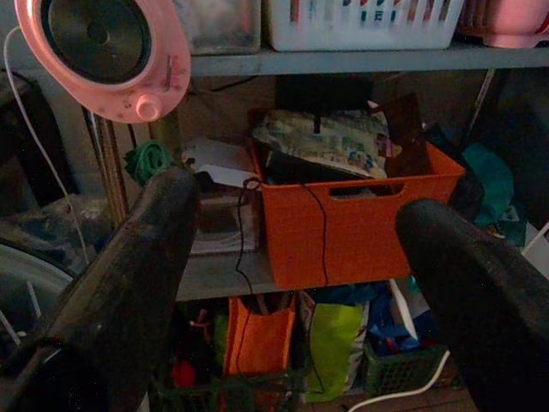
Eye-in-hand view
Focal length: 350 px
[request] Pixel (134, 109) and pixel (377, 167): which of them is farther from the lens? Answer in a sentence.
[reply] I'd go with pixel (377, 167).
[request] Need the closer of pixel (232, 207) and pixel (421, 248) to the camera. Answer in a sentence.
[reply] I'd say pixel (421, 248).
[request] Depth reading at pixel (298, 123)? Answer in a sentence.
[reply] I'd say 60.9 cm.
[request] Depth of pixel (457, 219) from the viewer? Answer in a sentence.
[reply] It's about 8.4 cm away.
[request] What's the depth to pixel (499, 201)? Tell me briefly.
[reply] Close to 65.5 cm.
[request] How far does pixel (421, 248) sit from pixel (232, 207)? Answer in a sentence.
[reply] That's roughly 52.3 cm.
